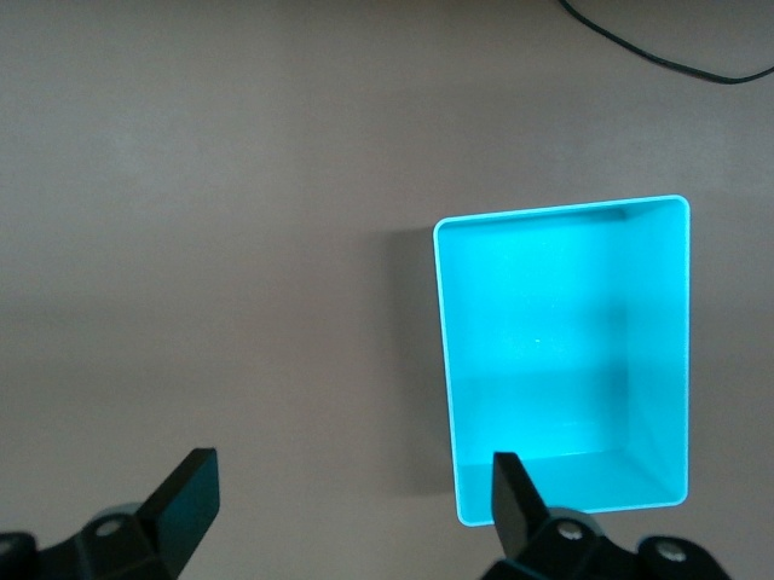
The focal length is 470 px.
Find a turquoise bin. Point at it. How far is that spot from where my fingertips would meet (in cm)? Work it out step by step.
Where the fingertips would meet: pixel (359, 462), depth ≈ 16.4 cm
Turquoise bin: pixel (565, 299), depth ≈ 53.8 cm
Ahead = object depth - fingertip depth = 53.8 - 16.4 = 37.4 cm
Right of the fingertips ≈ 21.3 cm
Down from the fingertips ≈ -5.2 cm
Total distance = √(ahead² + right² + down²) = √(37.4² + 21.3² + (-5.2)²) = 43.4 cm
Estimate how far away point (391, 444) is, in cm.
56.2
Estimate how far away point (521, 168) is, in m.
0.517
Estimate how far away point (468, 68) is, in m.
0.502
